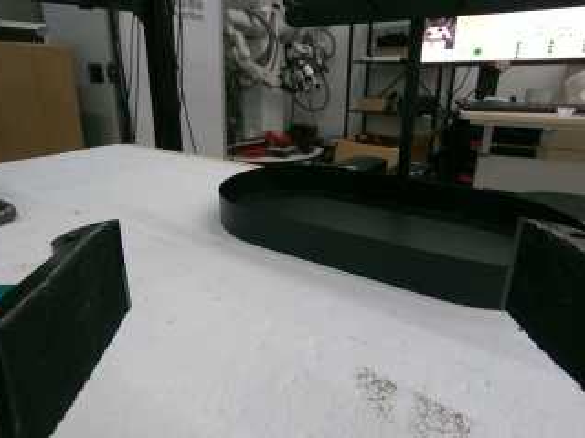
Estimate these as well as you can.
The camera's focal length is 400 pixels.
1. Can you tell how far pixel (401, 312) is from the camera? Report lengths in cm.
Along the camera's viewing axis, pixel (401, 312) is 23.3 centimeters out.
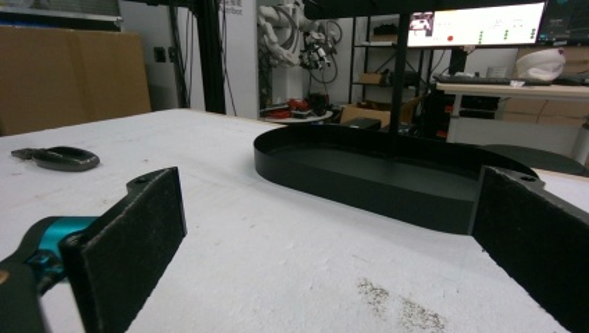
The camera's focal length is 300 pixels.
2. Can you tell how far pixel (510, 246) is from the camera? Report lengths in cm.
Along the camera's viewing axis, pixel (510, 246) is 8.0 centimeters out.
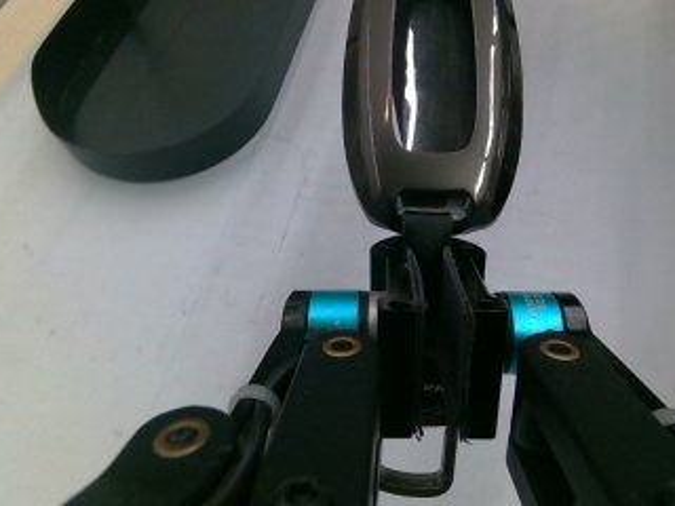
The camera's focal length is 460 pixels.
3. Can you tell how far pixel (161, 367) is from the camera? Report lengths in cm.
Along the camera's viewing axis, pixel (161, 367) is 24.6 centimeters out.
